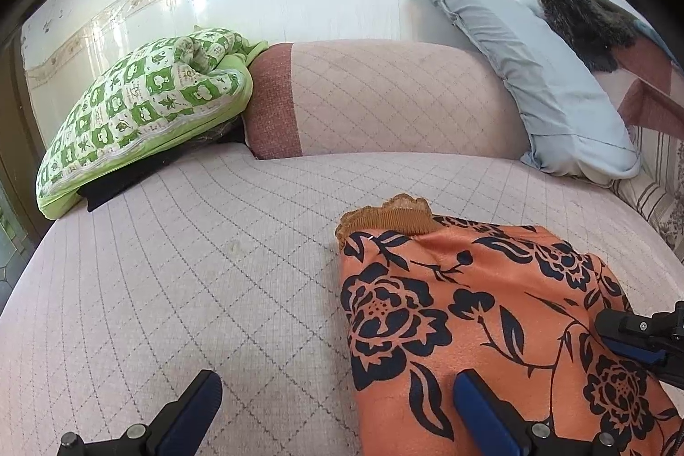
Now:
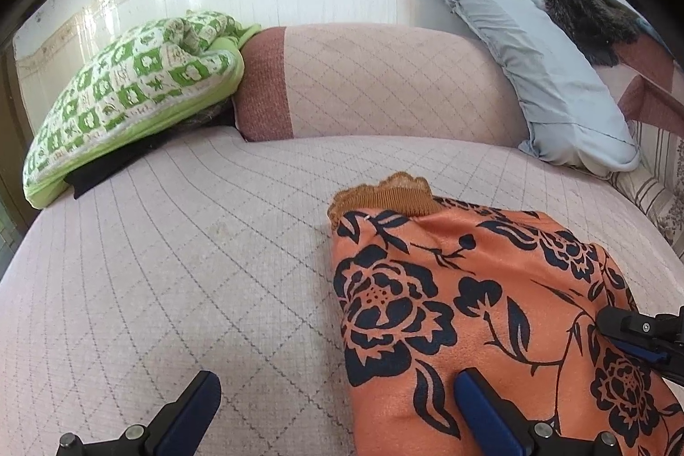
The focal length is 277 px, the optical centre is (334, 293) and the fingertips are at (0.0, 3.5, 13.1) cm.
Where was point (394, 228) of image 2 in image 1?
[396, 247]
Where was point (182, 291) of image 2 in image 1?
[199, 305]
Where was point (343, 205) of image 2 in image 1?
[349, 226]
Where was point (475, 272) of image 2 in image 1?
[470, 285]
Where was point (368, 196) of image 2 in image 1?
[372, 217]
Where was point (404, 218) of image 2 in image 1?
[405, 238]
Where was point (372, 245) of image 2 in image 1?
[375, 263]
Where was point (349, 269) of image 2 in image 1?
[354, 285]
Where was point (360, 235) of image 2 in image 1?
[364, 254]
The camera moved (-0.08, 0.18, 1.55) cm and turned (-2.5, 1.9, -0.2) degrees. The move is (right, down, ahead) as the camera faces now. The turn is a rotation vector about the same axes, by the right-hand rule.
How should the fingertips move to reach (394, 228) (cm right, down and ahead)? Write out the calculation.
Same point in image 1: (396, 247)
Lens distortion: small
With the camera's turn undone = (396, 247) rotated by (2.5, -1.9, 0.2) degrees = (387, 235)
Parallax in x = 387 - 394 = -7 px, too small to triangulate
Depth by eye ~ 15.1 cm
Right of the camera = (x - centre x) * depth / focal length = (394 - 334) * 15.1 / 277 = 3.3 cm
Down from the camera = (y - centre y) * depth / focal length = (228 - 293) * 15.1 / 277 = -3.5 cm
Offset = (right, down, depth) - fingertips = (3.3, -3.5, 15.1) - (0.0, 3.5, 13.1) = (3.3, -7.0, 2.0) cm
Would closing now pinch that exact spot? no
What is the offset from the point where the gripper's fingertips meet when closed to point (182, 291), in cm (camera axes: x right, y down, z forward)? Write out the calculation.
Same point in image 1: (199, 305)
Lens distortion: too large to triangulate
Depth by eye ~ 19.1 cm
Right of the camera ~ -11.8 cm
Down from the camera ~ -0.1 cm
Offset = (right, down, depth) - fingertips = (-11.8, -0.1, 19.1) - (0.0, 3.5, 13.1) = (-11.8, -3.6, 6.0) cm
Would closing now pinch that exact spot? no
